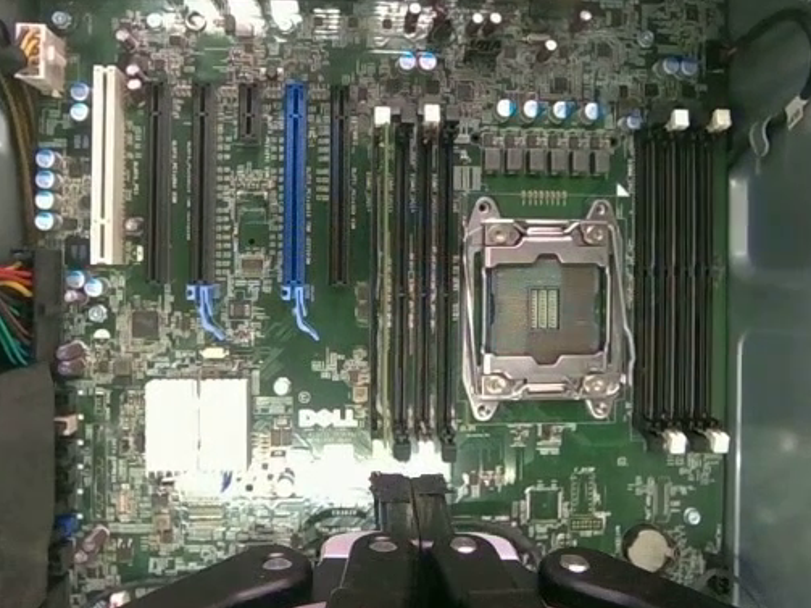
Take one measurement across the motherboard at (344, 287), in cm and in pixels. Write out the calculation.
True size ≈ 30.4 cm
Edges: (67, 296), (723, 275)
Apparent size = √((723 − 67)² + (296 − 275)²) = 656 px
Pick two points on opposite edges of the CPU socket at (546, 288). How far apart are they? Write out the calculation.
True size ≈ 8.4 cm
Edges: (545, 220), (548, 401)
Apparent size = √((548 − 545)² + (401 − 220)²) = 181 px
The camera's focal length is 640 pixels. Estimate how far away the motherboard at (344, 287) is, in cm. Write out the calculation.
Distance = focal length × true size / apparent size = 640 × 30.4 / 656 = 29.7 cm
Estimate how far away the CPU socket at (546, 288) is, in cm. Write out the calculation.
Distance = focal length × true size / apparent size = 640 × 8.4 / 181 = 29.7 cm
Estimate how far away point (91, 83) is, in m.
0.288
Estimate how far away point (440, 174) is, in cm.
29.7
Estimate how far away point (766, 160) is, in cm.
28.6
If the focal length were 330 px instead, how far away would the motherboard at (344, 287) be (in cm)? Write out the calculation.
Distance = focal length × true size / apparent size = 330 × 30.4 / 656 = 15.3 cm
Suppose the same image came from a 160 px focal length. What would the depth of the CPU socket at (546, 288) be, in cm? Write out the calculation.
Distance = focal length × true size / apparent size = 160 × 8.4 / 181 = 7.4 cm
